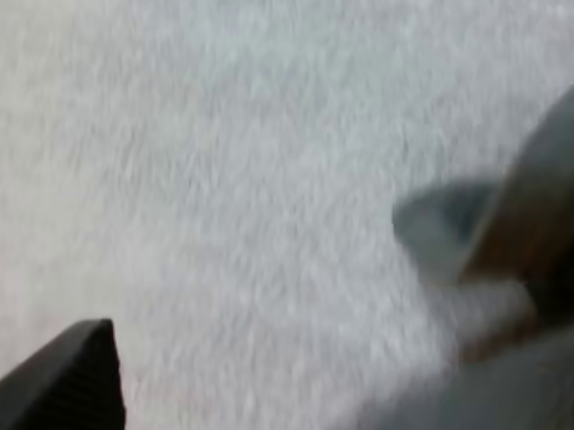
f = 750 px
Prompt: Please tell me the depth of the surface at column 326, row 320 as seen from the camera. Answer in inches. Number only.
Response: 13.6

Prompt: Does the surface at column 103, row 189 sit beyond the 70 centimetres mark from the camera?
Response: no

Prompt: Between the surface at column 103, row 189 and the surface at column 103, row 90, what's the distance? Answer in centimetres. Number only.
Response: 5.7

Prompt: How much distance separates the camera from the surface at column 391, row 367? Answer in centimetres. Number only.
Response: 32.8

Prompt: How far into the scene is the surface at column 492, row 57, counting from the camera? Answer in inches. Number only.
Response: 12.7

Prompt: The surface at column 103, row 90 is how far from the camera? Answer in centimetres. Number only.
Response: 42.7

